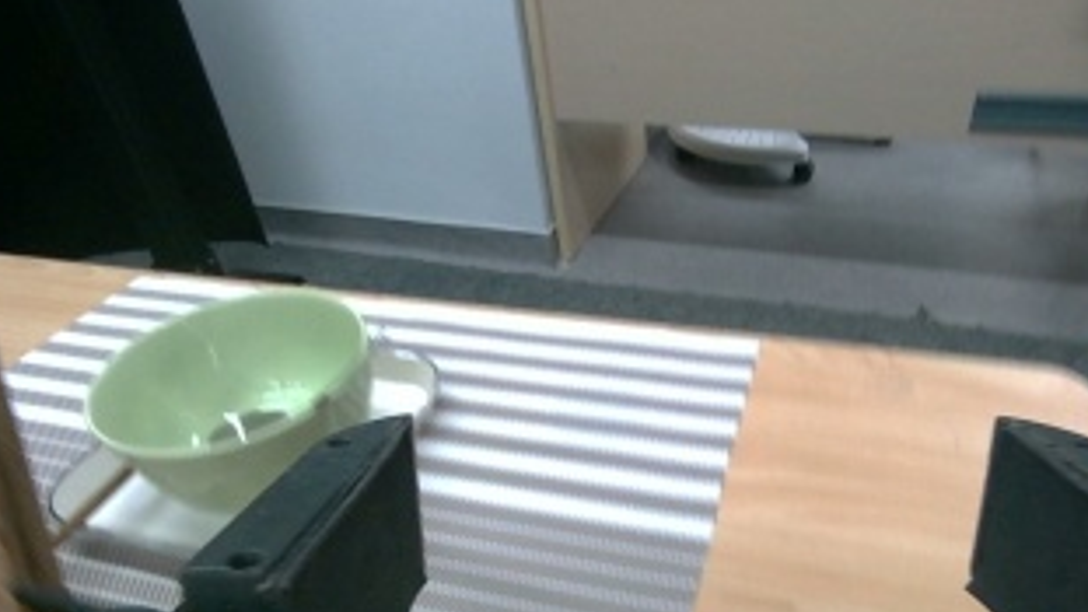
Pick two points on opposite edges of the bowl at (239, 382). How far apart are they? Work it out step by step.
Physical span: about 11.7 cm
Edge pixels: (132, 464), (351, 307)
Apparent span = sqrt((351 - 132)^2 + (464 - 307)^2) = 269 px
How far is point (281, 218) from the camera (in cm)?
184.9
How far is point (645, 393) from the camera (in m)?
0.41
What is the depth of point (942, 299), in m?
1.48
